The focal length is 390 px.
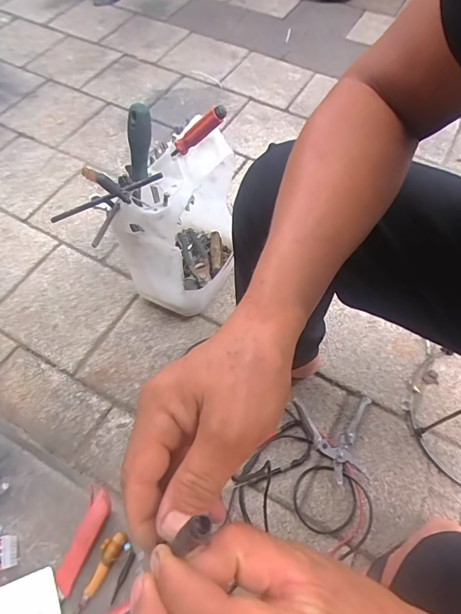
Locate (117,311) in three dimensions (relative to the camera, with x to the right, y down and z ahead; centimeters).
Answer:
(-25.1, 1.0, 87.2)

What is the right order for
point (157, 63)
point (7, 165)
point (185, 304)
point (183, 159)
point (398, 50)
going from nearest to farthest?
point (398, 50)
point (183, 159)
point (185, 304)
point (7, 165)
point (157, 63)

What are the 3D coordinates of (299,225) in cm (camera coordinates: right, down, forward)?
(5.0, -5.9, 28.2)

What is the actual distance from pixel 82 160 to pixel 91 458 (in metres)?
0.793

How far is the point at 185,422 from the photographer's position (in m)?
0.224

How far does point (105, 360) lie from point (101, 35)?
1.238 m

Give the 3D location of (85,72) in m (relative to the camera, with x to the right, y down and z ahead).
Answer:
(-0.468, -0.757, 1.261)

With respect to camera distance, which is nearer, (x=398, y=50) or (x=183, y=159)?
(x=398, y=50)

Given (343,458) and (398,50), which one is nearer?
(398,50)

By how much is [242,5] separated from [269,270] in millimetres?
1565

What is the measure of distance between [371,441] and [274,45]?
4.427ft

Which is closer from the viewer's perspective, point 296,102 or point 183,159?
point 183,159

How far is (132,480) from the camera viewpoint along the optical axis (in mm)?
217

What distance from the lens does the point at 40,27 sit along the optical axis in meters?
1.348

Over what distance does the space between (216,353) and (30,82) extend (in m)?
1.380

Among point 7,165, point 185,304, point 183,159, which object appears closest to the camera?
point 183,159

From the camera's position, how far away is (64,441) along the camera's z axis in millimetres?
727

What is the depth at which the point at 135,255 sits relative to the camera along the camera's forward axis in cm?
73.1

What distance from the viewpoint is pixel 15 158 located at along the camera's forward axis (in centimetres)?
107.8

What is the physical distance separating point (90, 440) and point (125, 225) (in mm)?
404

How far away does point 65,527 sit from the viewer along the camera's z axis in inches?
19.89

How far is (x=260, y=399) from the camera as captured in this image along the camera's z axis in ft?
0.709

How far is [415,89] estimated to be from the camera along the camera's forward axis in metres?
0.290
